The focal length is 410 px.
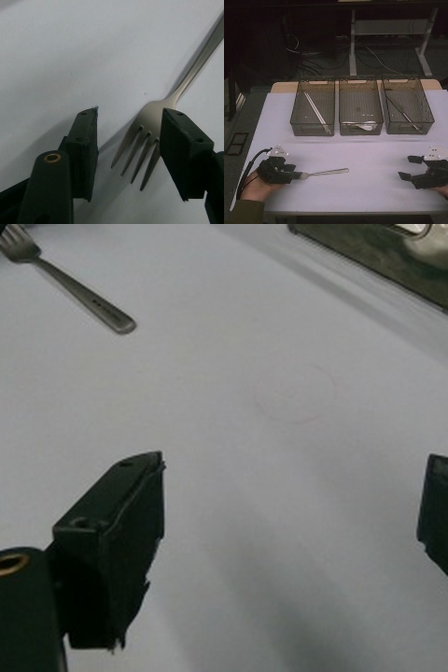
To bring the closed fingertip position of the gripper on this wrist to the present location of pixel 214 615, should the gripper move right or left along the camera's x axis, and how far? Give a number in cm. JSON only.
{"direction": "left", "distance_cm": 2.0}

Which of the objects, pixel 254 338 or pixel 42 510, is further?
pixel 254 338

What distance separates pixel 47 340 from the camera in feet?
0.819

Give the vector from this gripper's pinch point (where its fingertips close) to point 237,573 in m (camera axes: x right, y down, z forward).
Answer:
(-0.011, 0.039, 0.034)

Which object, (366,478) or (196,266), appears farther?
(196,266)

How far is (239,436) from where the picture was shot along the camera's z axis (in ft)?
0.599

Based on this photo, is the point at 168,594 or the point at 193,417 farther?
the point at 193,417

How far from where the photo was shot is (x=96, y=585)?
0.222 ft

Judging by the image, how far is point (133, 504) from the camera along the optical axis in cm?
7.7

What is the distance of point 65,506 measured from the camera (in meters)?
0.176

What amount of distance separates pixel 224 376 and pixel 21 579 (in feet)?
0.518

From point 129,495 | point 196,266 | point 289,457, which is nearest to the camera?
point 129,495

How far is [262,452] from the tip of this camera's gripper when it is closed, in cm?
6.4

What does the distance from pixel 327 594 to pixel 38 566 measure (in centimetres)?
10.0

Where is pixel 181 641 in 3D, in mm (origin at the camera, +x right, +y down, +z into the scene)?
(-14, 64, 136)

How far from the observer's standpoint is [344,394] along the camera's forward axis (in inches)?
7.34

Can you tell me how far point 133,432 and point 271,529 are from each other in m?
0.083

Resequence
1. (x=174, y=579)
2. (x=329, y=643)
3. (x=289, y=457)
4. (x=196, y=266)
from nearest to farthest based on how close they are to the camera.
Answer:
1. (x=329, y=643)
2. (x=174, y=579)
3. (x=289, y=457)
4. (x=196, y=266)

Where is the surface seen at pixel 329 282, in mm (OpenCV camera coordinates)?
(64, -99, 239)

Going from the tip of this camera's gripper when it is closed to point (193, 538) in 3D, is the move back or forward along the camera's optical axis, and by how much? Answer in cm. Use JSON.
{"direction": "forward", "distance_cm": 4.6}

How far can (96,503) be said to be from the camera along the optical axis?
0.245ft

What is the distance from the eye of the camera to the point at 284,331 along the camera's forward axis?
0.220 meters

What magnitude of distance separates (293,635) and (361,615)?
2.3 cm

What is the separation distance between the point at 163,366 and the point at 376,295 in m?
0.127

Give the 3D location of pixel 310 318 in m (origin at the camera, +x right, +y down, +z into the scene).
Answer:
(0.049, -0.072, 0.223)

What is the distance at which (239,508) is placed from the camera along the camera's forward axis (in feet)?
0.529

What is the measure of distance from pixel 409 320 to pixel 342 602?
6.06 inches
